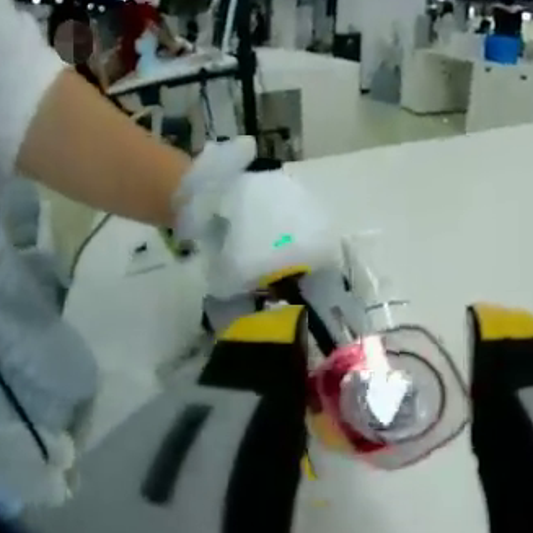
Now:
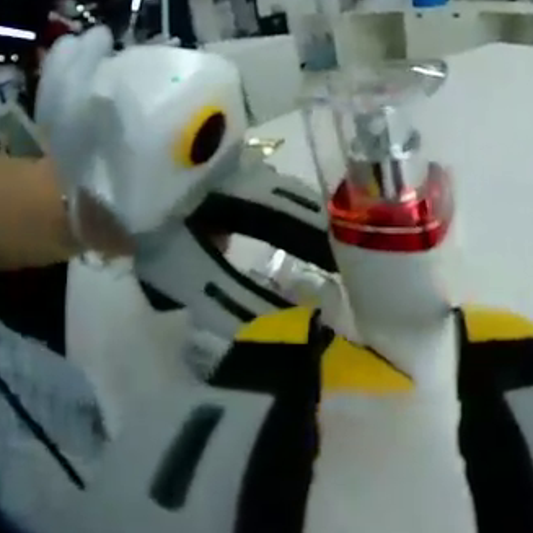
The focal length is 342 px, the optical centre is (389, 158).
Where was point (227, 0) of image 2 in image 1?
[309, 7]
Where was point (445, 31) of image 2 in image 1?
[510, 91]
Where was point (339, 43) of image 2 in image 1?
[406, 80]
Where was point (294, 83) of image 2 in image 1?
[350, 115]
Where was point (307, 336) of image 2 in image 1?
on the gripper
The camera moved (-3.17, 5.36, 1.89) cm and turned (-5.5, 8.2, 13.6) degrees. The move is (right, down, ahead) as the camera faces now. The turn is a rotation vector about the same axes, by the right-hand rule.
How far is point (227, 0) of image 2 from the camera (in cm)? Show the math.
Match in image 1: (309, 7)
Lens distortion: too large to triangulate
Depth ~ 437.0 cm
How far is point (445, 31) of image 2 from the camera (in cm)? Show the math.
Match in image 1: (510, 91)
Lens distortion: too large to triangulate
Depth ~ 268.6 cm
